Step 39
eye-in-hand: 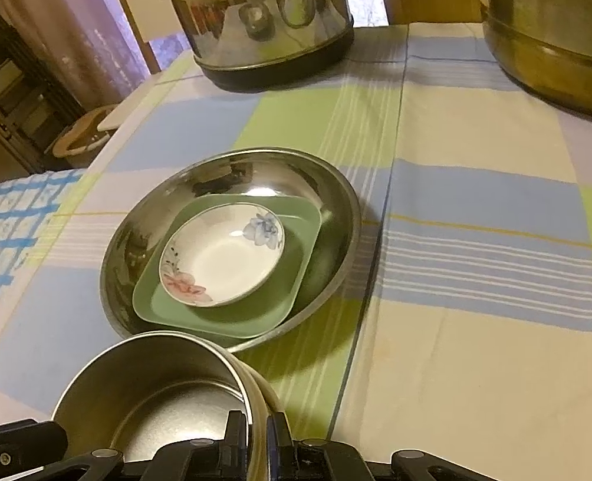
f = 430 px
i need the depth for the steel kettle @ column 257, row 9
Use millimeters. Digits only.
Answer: 476
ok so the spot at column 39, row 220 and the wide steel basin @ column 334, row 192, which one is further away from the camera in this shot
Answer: spot at column 39, row 220
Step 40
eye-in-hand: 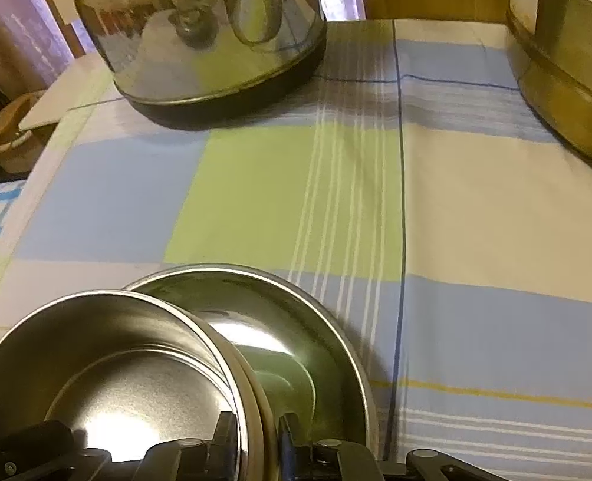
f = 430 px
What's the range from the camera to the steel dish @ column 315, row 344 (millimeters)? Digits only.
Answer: 241
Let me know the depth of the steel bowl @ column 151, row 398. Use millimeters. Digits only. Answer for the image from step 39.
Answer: 203
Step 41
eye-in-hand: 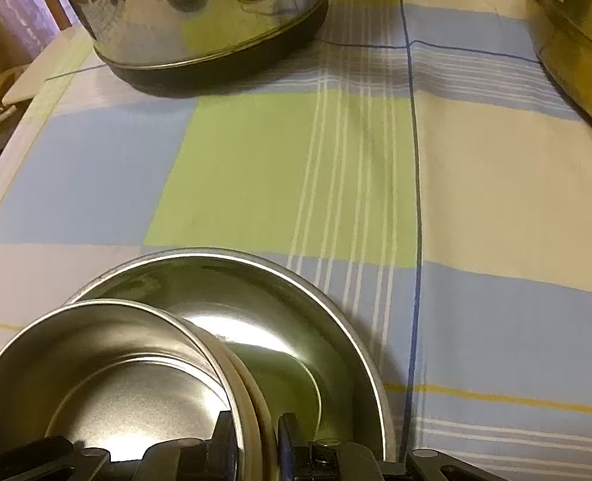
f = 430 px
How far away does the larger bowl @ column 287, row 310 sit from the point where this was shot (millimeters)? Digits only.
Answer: 217
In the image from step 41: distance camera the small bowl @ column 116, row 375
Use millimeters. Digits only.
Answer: 161
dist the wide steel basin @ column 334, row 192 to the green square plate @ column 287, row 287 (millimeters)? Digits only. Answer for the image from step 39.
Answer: 85
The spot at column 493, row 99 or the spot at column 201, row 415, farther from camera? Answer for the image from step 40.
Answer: spot at column 493, row 99
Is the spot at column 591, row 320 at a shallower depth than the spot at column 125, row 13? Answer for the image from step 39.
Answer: yep
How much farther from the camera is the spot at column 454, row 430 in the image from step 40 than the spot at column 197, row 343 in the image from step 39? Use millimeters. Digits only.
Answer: 45
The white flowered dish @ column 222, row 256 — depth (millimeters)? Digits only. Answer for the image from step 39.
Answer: 359
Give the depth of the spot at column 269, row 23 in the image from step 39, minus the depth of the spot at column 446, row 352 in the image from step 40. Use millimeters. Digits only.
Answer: 236
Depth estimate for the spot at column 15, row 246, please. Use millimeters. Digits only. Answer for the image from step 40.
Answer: 375
